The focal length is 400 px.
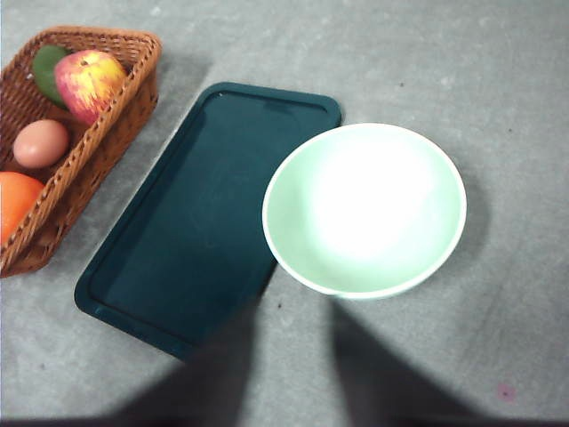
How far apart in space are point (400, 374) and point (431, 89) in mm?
351

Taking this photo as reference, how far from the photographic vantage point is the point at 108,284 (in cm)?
35.3

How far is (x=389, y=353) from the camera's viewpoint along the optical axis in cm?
8.9

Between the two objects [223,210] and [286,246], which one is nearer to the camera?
[286,246]

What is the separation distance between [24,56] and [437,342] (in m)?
0.518

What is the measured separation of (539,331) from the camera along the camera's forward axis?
0.856ft

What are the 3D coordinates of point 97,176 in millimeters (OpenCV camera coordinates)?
(-197, -36, 409)

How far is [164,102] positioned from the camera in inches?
18.24

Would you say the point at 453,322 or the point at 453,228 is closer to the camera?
the point at 453,228

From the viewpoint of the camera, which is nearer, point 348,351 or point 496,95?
point 348,351

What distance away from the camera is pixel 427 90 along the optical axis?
380 mm

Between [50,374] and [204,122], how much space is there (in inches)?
10.55

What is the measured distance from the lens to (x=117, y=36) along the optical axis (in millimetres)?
435

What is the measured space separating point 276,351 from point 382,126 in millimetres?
185

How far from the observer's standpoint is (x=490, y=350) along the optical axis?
0.263 meters

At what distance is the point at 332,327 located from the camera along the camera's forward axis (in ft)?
0.367

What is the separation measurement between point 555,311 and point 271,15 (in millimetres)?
431

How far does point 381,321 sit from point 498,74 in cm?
25.2

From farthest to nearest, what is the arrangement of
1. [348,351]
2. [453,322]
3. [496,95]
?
[496,95], [453,322], [348,351]

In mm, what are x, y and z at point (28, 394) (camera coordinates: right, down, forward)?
(-213, 147, 325)

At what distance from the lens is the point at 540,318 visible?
264 millimetres

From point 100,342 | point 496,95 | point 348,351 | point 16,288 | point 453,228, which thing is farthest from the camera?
point 16,288

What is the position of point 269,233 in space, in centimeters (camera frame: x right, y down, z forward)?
(-1.6, 1.5, 28.1)
